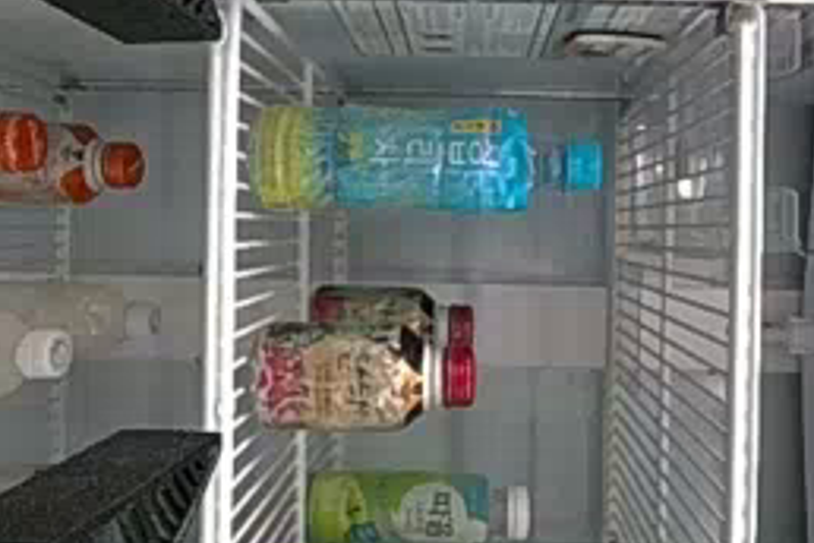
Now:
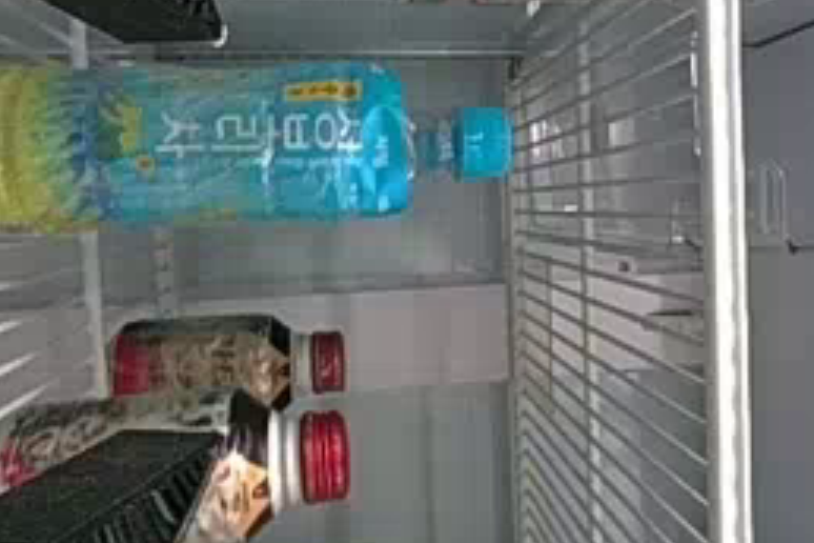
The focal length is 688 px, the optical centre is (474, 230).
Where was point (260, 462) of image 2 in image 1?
[417, 370]
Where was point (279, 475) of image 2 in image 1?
[428, 382]
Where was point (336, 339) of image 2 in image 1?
[467, 311]
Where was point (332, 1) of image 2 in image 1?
[482, 57]
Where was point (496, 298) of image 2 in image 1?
[599, 298]
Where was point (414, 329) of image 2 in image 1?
[528, 318]
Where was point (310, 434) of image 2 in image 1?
[451, 357]
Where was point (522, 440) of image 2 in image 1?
[613, 419]
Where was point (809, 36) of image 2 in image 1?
out of view
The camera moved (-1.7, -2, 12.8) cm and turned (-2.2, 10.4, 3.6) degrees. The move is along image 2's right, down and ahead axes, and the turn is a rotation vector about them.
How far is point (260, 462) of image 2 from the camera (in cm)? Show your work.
In image 1: (417, 370)
Lens distortion: small
Without the rotation = (417, 370) rotated by (2.2, -10.4, -3.6) degrees = (297, 354)
Disparity in y = 354 - 462 = -108 px
Pixels from centre = 354 - 230 = 124 px
Depth = (focal length * move down - pixels from centre * move ahead) / disparity = (688 * (-2) - 124 * 12.8) / (-108) = (-1376 - 1587.2) / (-108) = -2963.2 / (-108) = 27.4 cm
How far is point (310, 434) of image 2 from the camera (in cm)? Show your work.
In image 1: (451, 357)
Lens distortion: small
Without the rotation = (451, 357) rotated by (2.2, -10.4, -3.6) degrees = (332, 337)
Disparity in y = 337 - 434 = -97 px
Pixels from centre = 337 - 230 = 107 px
Depth = (focal length * move down - pixels from centre * move ahead) / disparity = (688 * (-2) - 107 * 12.8) / (-97) = (-1376 - 1369.6) / (-97) = -2745.6 / (-97) = 28.3 cm
